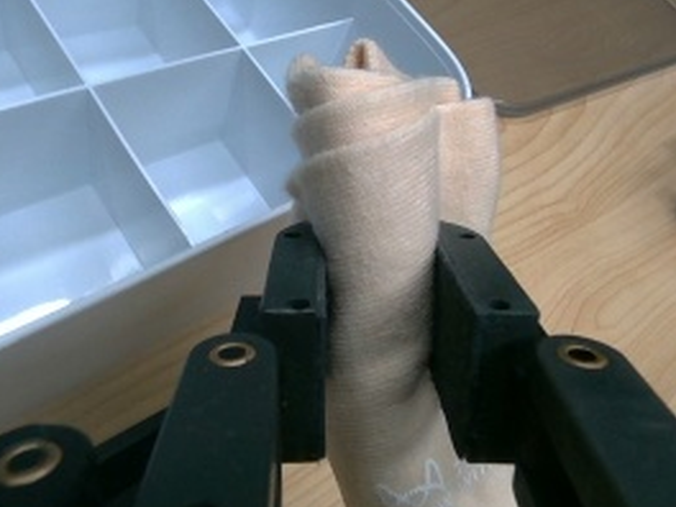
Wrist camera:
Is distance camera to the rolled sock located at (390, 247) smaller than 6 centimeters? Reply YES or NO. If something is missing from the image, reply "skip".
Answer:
NO
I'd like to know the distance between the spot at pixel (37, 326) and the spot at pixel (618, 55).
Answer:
Around 44.2 centimeters, point to point.
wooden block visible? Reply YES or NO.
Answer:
NO
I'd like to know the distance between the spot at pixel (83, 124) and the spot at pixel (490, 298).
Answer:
Best guess: 16.4 centimeters.
